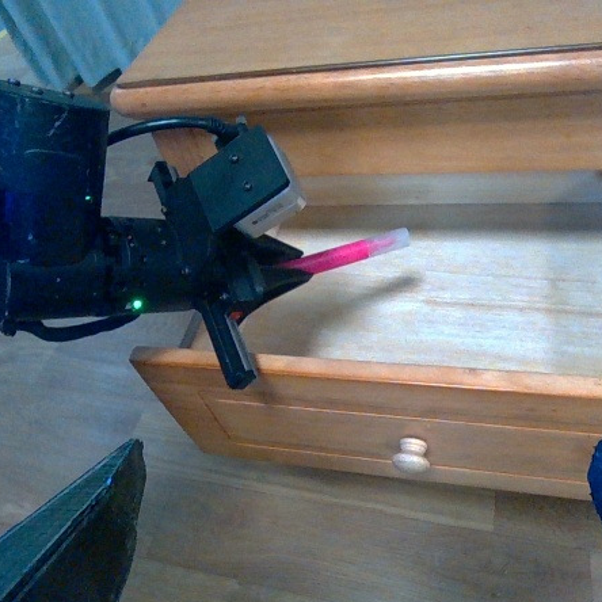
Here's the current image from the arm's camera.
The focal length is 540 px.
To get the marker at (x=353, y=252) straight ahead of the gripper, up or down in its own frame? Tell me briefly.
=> The gripper should go down.
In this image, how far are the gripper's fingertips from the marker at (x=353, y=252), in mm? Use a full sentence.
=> The gap from the gripper tips to the marker at (x=353, y=252) is around 328 mm.
